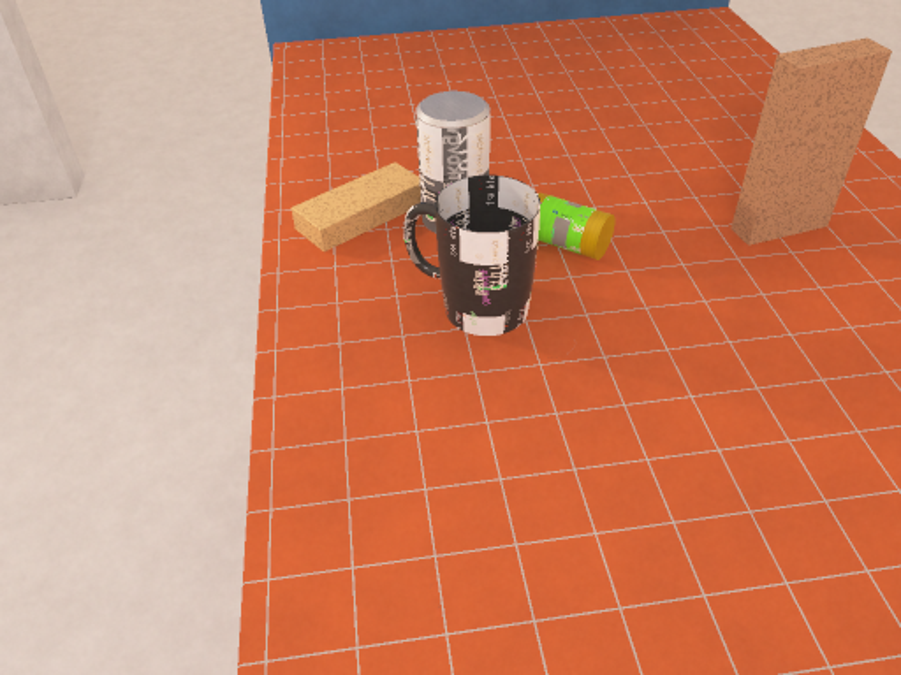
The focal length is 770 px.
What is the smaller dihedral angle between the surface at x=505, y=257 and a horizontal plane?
89°.
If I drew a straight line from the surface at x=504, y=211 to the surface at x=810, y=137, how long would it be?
0.271 m.
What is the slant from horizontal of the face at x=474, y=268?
89°.
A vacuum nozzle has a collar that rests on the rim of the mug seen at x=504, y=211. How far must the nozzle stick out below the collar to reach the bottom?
0.098 m.
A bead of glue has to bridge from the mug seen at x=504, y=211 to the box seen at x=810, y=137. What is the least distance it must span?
0.220 m.
